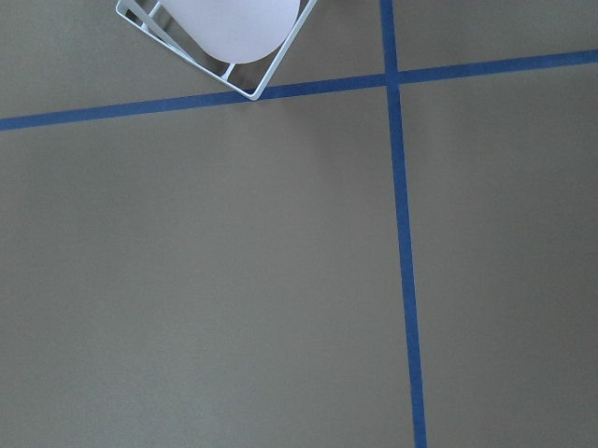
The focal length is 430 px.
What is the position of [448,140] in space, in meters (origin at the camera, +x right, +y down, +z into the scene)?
(0.117, -0.068, 0.343)

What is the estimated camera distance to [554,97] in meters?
0.334

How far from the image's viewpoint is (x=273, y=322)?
36.6 centimetres

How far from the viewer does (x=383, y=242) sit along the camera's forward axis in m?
0.353

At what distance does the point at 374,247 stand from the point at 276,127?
12.7cm

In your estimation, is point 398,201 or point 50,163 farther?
point 50,163

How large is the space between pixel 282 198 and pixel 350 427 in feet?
0.661

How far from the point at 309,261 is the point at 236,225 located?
0.223 feet

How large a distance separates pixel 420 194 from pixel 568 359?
177 mm

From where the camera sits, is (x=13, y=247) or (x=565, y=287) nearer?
(x=565, y=287)

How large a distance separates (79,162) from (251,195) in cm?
15.1

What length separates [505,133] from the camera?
33.9 centimetres

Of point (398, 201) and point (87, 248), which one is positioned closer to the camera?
point (398, 201)

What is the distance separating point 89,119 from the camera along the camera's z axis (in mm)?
368

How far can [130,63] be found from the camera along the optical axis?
0.362m

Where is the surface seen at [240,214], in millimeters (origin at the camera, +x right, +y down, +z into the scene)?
(-49, -10, 362)

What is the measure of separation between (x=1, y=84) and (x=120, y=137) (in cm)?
11.7

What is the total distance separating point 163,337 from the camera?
0.375m

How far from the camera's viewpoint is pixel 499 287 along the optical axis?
0.347 meters

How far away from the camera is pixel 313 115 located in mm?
351

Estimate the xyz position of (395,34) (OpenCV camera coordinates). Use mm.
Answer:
(76, -152, 341)
